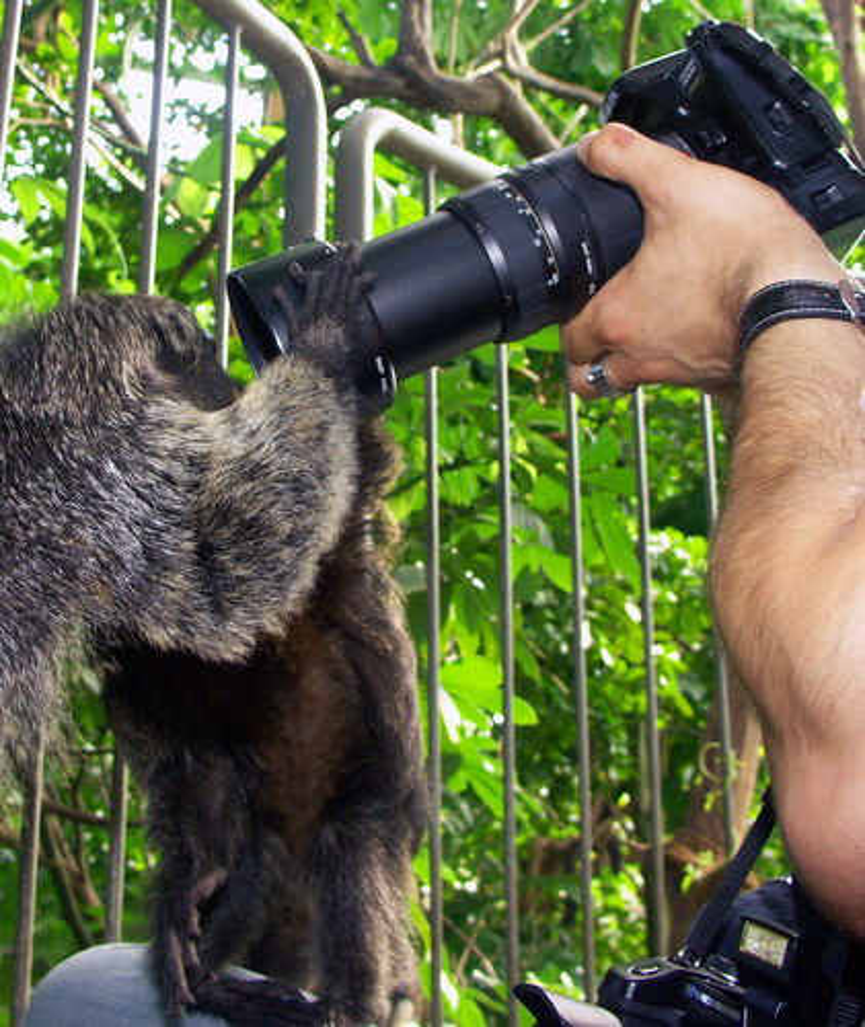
### Estimate the lens barrel @ (459, 272)'s real width, not how big it looks in the image.
(1) 0.073 m
(2) 0.040 m
1

### How far away from the viewer does the vertical metal bar @ (508, 682) sit?
(1) 2.330 m
(2) 4.839 m
(3) 1.122 m
3

### Give me a length estimate for the lens barrel @ (459, 272).
(1) 0.446 m
(2) 0.216 m
2

### Of the black camera strap @ (728, 886) and the lens barrel @ (459, 272), which has the smaller depth?
(1) the black camera strap
(2) the lens barrel
1

